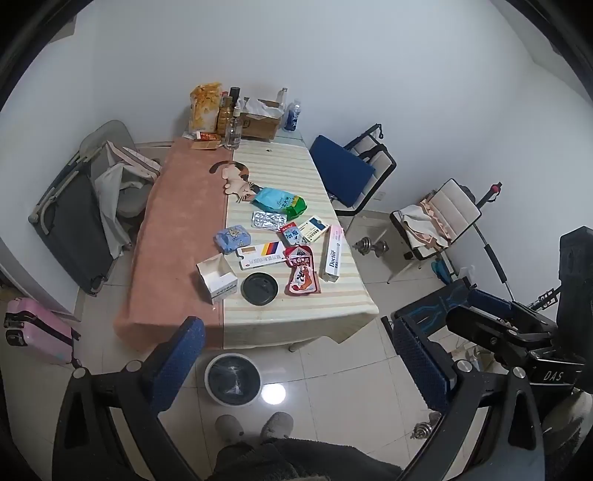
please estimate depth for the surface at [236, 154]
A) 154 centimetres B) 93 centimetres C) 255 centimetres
B) 93 centimetres
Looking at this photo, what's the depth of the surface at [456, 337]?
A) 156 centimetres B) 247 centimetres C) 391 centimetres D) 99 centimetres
A) 156 centimetres
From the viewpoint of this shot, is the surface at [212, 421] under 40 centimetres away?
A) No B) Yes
A) No
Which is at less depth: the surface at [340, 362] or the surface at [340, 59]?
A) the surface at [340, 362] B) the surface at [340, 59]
B) the surface at [340, 59]
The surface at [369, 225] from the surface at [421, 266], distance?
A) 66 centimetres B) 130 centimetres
A) 66 centimetres
